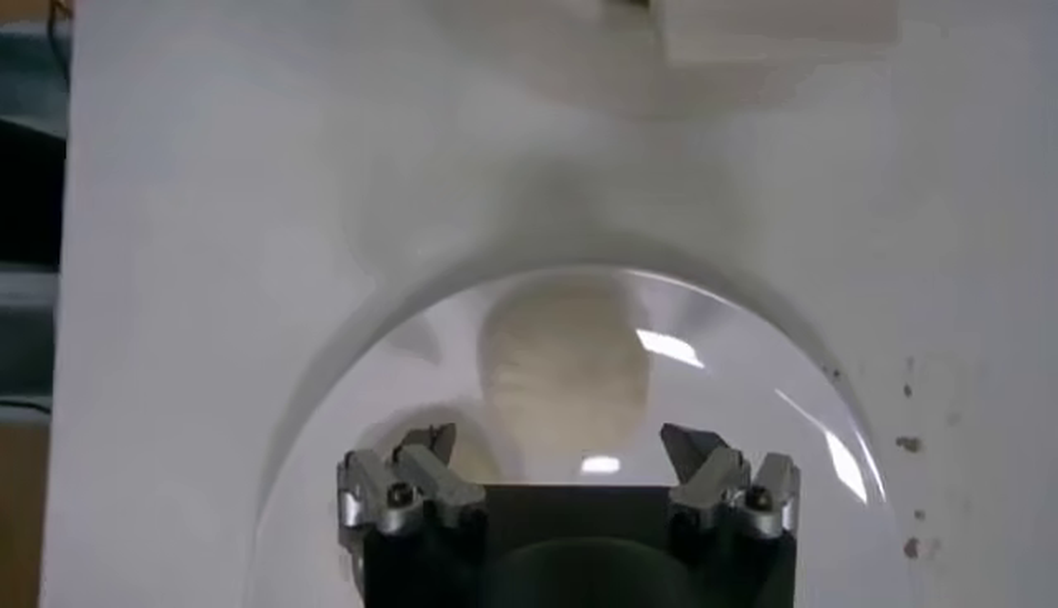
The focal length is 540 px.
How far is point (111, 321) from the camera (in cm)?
26.5
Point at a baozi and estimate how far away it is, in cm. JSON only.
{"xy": [562, 364], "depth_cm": 27.1}
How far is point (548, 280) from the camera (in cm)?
26.2
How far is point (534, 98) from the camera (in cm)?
29.3
